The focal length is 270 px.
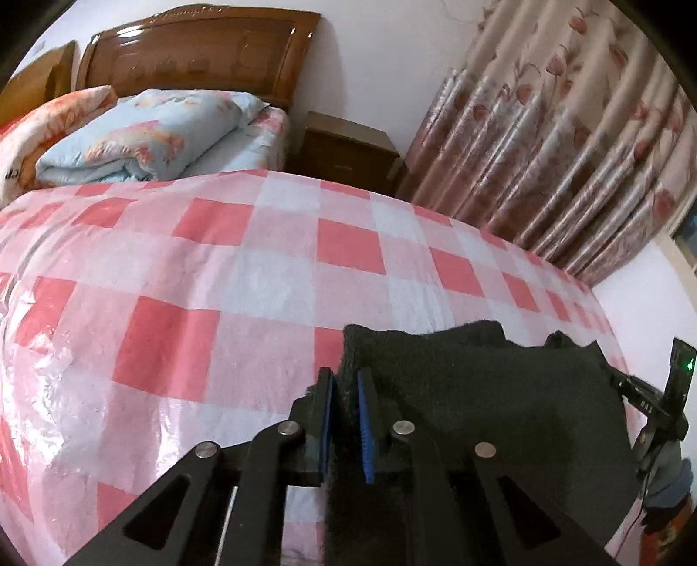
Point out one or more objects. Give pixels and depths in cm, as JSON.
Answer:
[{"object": "dark fuzzy knitted garment", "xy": [488, 392], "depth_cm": 14.6}]

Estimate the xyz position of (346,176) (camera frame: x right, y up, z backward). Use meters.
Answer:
(0.019, 0.641, -1.250)

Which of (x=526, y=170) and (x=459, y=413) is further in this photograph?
(x=526, y=170)

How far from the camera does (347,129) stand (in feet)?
3.863

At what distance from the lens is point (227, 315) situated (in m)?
0.148

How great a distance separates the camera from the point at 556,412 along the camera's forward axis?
153 mm

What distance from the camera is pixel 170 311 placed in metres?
0.136

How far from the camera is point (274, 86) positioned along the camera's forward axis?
1.011 metres

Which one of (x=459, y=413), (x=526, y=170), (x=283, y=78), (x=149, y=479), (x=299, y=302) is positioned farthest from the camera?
(x=283, y=78)

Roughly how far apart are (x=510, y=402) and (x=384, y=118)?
162.9 centimetres

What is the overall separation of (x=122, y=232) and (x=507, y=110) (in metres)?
1.175

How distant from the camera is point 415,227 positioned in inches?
11.02

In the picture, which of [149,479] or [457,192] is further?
[457,192]

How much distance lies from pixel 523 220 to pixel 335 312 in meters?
0.793

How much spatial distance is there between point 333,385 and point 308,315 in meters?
0.066

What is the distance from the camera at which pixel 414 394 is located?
12.9 cm

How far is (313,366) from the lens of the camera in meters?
0.148

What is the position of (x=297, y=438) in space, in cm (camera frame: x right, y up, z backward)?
(-1.4, -4.1, -7.3)
